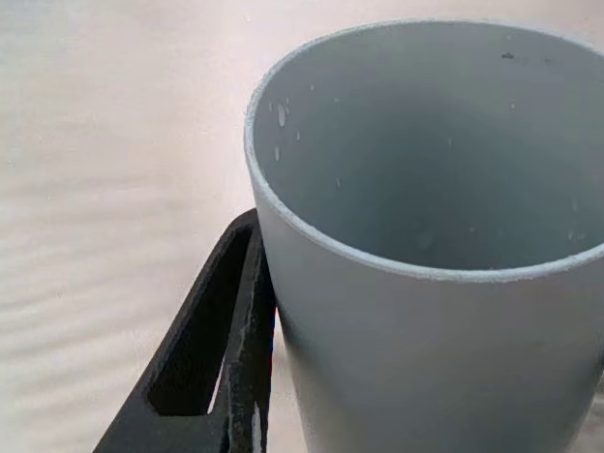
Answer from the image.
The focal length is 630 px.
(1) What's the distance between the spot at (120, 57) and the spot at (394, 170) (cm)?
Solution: Roughly 54.0 cm
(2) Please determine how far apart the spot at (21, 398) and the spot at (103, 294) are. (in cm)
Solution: Roughly 7.6 cm
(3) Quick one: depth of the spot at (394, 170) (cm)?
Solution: Roughly 14.6 cm
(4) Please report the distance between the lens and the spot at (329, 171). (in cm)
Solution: Roughly 13.7 cm
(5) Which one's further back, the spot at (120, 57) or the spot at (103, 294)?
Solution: The spot at (120, 57)
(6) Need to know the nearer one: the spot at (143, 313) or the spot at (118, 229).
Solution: The spot at (143, 313)
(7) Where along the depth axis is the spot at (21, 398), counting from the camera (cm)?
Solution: Roughly 31.1 cm
